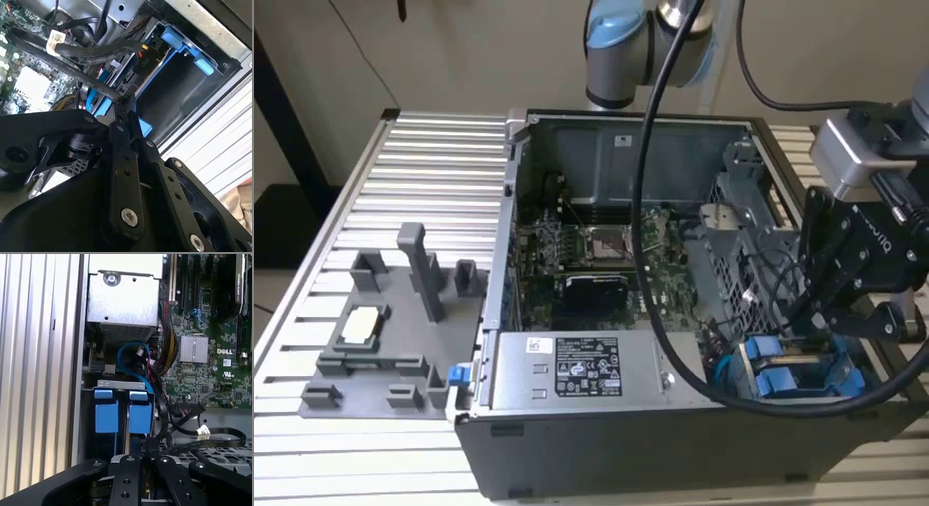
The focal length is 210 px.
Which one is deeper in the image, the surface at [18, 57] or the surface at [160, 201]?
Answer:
The surface at [18, 57]
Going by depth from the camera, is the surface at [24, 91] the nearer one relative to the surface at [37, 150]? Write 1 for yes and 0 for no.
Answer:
0
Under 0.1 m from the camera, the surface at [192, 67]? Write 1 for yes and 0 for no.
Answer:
0
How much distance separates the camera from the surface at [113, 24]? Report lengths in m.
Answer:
0.277 m
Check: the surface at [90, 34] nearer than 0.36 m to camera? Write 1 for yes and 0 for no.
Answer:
1
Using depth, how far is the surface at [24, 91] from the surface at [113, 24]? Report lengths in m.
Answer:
0.169 m
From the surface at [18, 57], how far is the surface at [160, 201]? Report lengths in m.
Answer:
0.299 m
